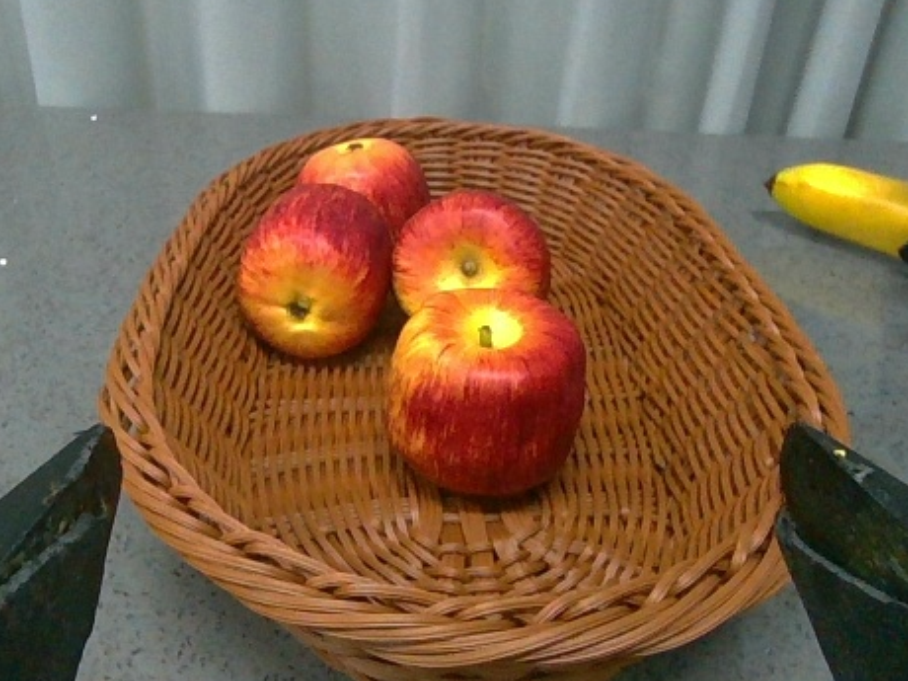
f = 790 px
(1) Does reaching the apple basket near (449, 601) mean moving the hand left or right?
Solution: right
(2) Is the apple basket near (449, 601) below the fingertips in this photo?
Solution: yes
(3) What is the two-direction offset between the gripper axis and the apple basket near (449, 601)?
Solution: 1.0 centimetres to the right, then 8.5 centimetres down
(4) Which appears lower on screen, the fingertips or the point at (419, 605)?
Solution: the point at (419, 605)
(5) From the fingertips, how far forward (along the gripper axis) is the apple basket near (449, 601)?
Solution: 4.0 centimetres
